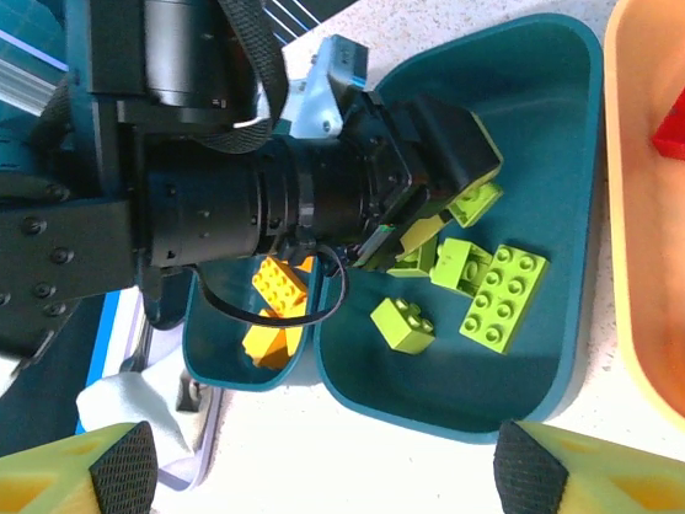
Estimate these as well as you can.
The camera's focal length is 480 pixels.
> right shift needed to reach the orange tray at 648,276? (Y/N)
Y
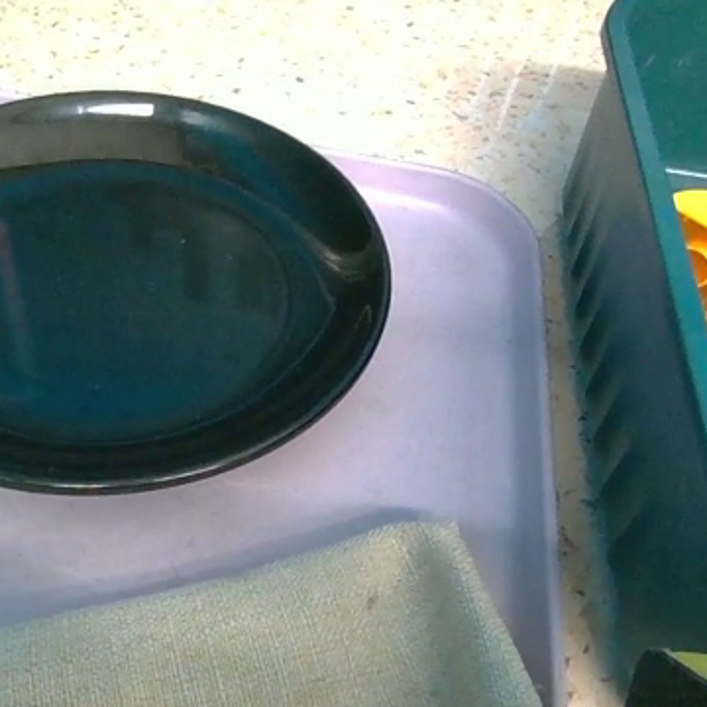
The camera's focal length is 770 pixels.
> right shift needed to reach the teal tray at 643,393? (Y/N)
Y
